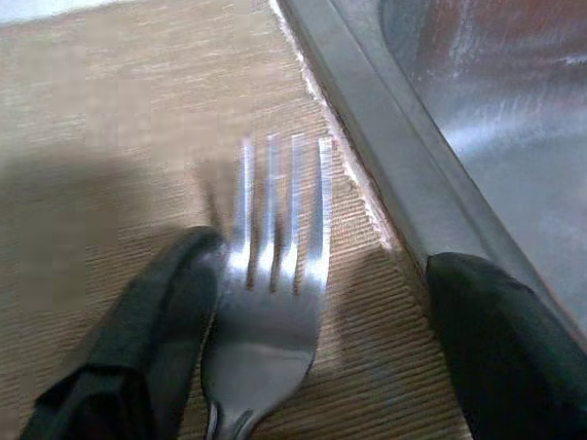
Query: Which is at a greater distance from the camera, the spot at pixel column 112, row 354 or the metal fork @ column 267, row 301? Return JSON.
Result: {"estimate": "metal fork @ column 267, row 301"}
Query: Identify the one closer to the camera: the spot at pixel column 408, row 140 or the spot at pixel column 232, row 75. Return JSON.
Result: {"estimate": "spot at pixel column 408, row 140"}
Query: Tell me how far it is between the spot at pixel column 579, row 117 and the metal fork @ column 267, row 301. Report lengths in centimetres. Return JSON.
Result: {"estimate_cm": 40.3}
